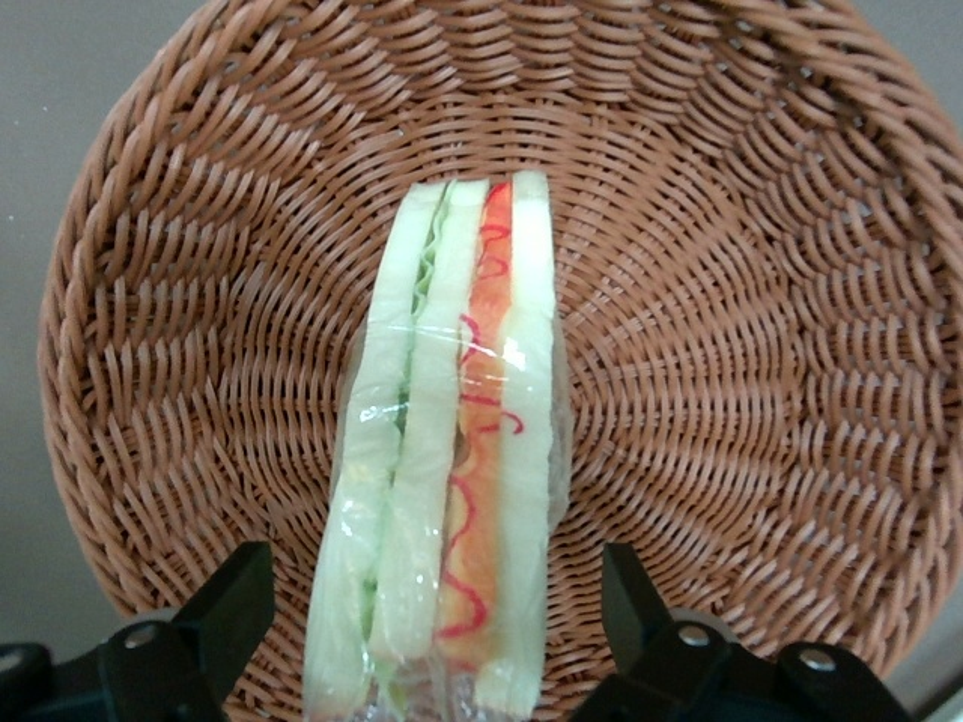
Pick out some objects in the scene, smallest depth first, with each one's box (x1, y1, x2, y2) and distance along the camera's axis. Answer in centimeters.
- wrapped sandwich: [304, 171, 570, 722], 13.0 cm
- brown wicker basket: [41, 0, 963, 720], 20.0 cm

